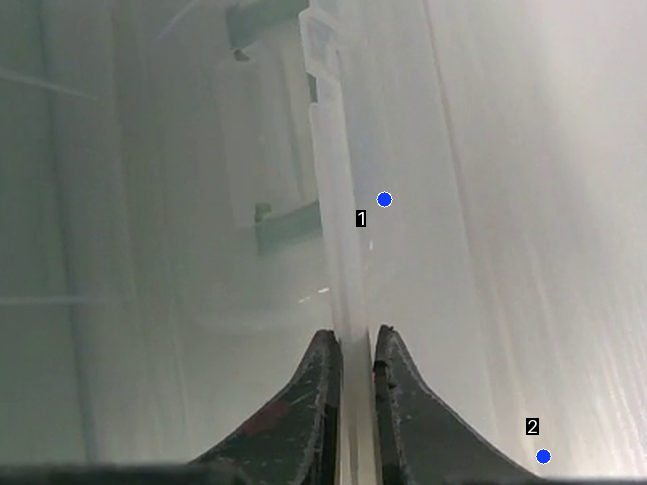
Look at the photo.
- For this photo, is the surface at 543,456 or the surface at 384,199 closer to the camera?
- The surface at 543,456.
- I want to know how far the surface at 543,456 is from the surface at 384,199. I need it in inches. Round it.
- 5 in.
